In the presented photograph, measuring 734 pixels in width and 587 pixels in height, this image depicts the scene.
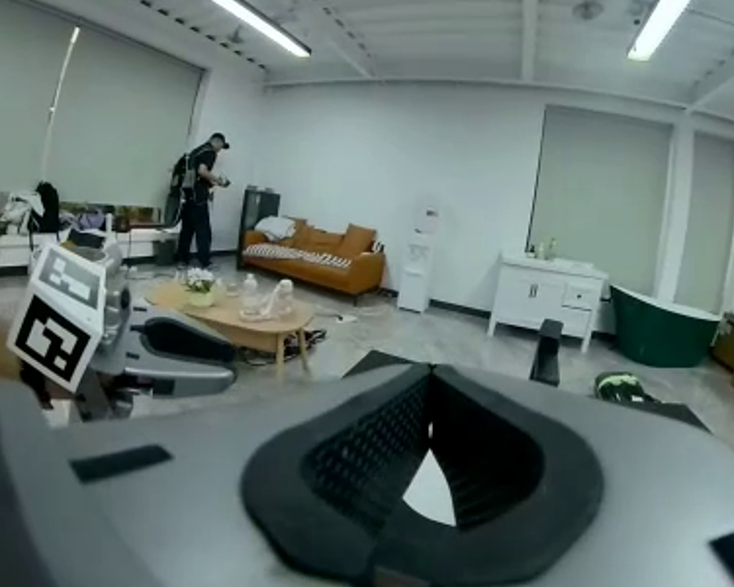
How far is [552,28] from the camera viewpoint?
1.48 m

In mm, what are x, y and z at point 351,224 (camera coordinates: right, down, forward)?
(-215, -872, 3732)

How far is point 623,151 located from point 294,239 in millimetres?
4116

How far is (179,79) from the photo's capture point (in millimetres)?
3062

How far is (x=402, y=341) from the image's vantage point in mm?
2551

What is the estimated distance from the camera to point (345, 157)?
11.741 ft

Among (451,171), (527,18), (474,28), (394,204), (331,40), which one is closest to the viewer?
(527,18)

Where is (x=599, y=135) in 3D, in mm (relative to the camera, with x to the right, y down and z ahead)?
(2461, -1616, 2222)

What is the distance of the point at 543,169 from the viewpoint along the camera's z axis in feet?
8.56

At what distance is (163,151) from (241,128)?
115.7 centimetres

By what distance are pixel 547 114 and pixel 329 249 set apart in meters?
3.03

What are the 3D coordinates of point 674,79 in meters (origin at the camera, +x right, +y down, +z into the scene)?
(2.917, -1.959, 1.378)

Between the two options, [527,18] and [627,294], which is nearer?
[527,18]

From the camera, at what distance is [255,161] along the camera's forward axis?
4311mm

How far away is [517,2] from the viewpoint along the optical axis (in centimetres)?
134.9

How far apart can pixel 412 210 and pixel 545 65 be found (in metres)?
2.21

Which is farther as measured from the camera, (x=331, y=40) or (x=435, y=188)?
(x=435, y=188)

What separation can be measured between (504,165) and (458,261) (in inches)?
46.89

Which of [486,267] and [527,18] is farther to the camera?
[486,267]

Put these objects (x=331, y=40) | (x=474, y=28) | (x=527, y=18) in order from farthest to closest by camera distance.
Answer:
(x=331, y=40)
(x=474, y=28)
(x=527, y=18)

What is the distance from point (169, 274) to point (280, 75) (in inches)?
123.24

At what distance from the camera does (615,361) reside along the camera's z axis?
7.076ft

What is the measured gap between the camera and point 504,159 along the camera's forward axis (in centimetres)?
270.2
